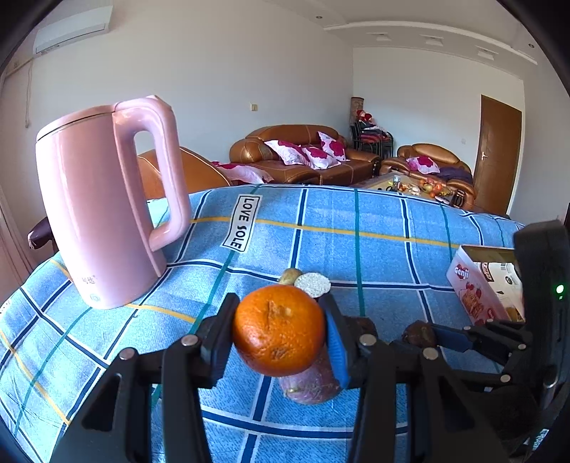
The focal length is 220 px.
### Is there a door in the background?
Yes, there is a brown door at the back of the room.

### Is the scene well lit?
Yes, the room is bright and things are easy to make out.

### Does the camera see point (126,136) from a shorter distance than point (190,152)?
yes

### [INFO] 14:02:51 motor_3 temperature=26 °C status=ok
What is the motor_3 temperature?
The motor_3 temperature is 26 °C.

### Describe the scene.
A black gripper is holding a round orange fruit above a table covered with a blue checked cloth. A large pink mug stands on the left and a box is on the right. Behind the table is a living room with brown sofas and patterned cushions.

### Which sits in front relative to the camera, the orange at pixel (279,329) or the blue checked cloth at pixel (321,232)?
the orange

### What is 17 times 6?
17 times 6 is 102.

